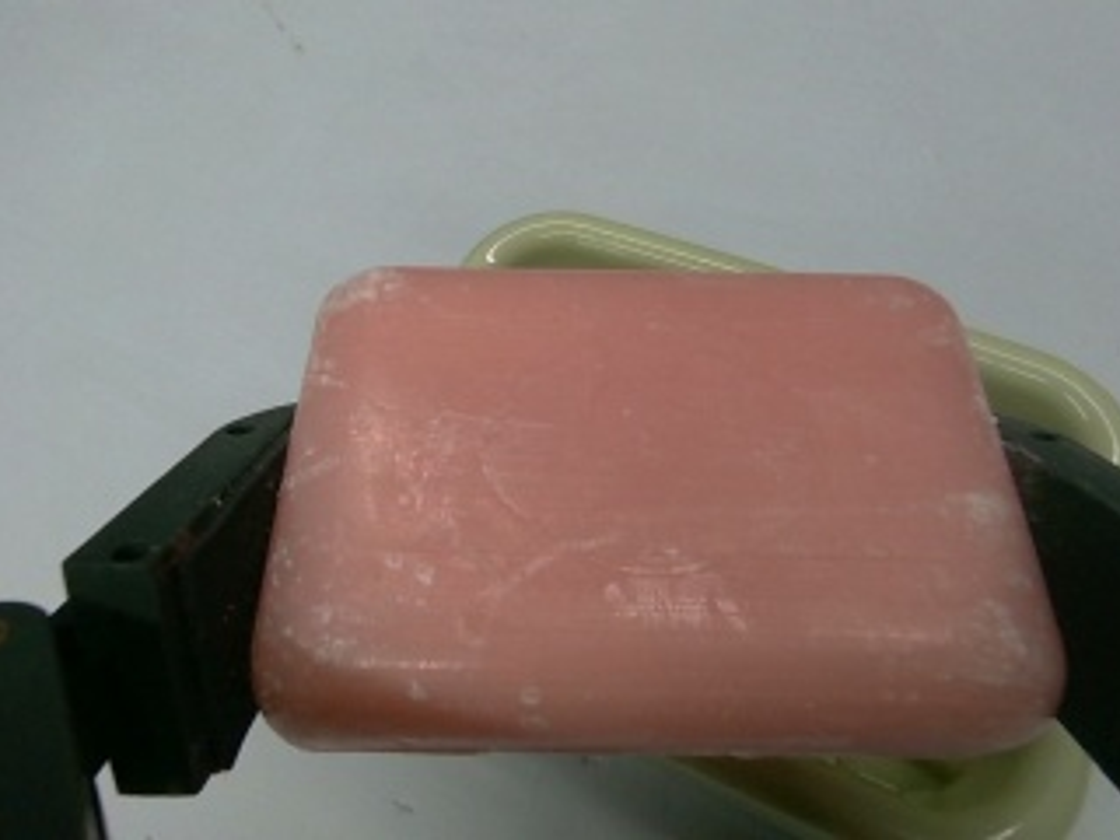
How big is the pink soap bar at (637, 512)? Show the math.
Real size ≈ 7.0 cm
Edge pixels: (283, 508), (1021, 517)
Apparent size = √((1021 - 283)² + (517 - 508)²) = 738 px
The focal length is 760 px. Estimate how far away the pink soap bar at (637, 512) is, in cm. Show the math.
Depth = focal length · real size / apparent size = 760 · 7.0 / 738 = 7.2 cm
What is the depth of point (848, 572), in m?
0.067
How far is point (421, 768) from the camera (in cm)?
14.1
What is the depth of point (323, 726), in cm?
6.4
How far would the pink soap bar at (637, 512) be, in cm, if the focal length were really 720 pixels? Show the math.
Depth = focal length · real size / apparent size = 720 · 7.0 / 738 = 6.8 cm
